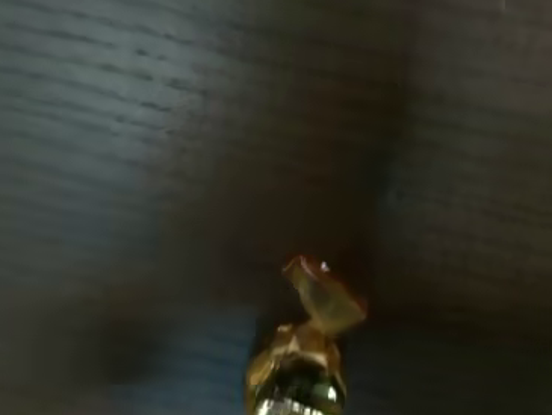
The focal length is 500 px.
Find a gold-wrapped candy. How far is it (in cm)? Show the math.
Location: (295, 393)
Opposite edges: (251, 363), (345, 392)
Apparent span = √((345 - 251)² + (392 - 363)²) = 98 px
Physical span ≈ 2.0 cm
Depth = focal length × physical span / apparent span = 500 × 2.0 / 98 = 10.2 cm
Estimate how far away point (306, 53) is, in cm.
9.4
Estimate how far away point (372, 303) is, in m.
0.11
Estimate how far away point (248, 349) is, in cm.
11.4
